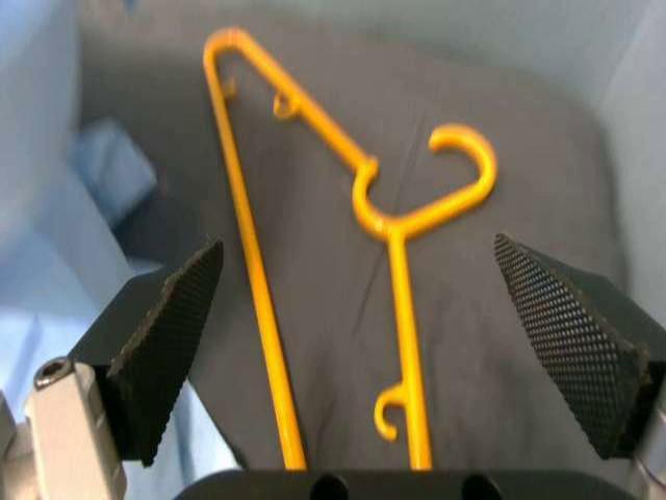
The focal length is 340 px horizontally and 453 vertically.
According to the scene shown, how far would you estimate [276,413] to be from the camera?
194mm

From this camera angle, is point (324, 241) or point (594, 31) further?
point (594, 31)

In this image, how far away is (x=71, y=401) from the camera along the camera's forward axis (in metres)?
0.06

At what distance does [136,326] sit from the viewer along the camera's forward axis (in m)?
0.08

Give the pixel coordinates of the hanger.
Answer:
(401, 224)

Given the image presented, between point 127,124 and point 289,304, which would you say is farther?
point 127,124

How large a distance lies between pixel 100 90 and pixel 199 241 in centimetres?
19.8

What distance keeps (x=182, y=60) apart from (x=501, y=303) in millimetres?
354

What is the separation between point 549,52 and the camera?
0.36 m

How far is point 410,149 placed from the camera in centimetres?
29.9

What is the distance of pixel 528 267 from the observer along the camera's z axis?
0.10m

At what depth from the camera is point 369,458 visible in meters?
0.19

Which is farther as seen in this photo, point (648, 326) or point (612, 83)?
point (612, 83)

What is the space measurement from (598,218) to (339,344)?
232mm

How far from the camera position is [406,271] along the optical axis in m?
0.23

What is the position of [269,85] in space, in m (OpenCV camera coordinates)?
(-0.060, -0.122, 0.331)

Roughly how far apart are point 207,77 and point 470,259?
27.2 centimetres

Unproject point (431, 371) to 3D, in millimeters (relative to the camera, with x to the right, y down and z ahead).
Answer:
(63, 56, 210)
